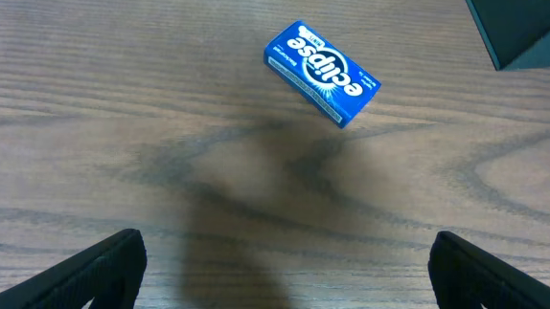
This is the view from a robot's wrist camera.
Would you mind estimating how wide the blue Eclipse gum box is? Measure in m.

The breadth of the blue Eclipse gum box is about 0.039 m.

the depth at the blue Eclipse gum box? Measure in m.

The range from the camera to the blue Eclipse gum box is 0.206 m.

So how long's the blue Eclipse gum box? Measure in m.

The estimated length of the blue Eclipse gum box is 0.076 m.

